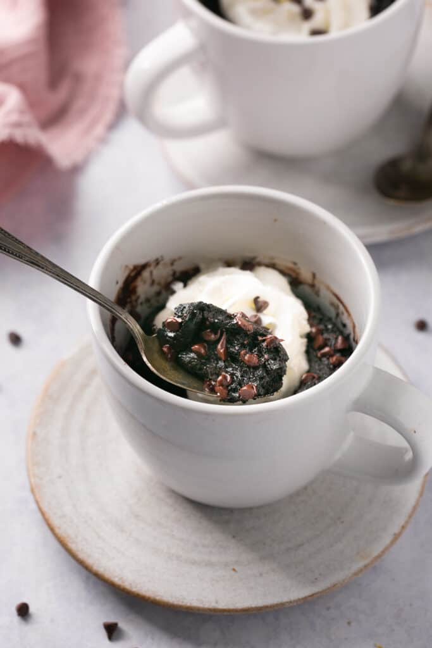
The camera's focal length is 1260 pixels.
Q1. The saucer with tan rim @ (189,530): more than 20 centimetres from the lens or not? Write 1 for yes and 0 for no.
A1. 1

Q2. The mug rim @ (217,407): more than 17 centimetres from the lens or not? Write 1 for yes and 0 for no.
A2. 1

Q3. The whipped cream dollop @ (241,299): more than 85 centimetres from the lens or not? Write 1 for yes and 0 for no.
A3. 0

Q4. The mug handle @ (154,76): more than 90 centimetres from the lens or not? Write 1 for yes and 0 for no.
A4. 0

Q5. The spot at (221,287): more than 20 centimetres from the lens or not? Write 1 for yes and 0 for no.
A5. 1

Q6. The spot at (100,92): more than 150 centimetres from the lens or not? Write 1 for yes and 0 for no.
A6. 0

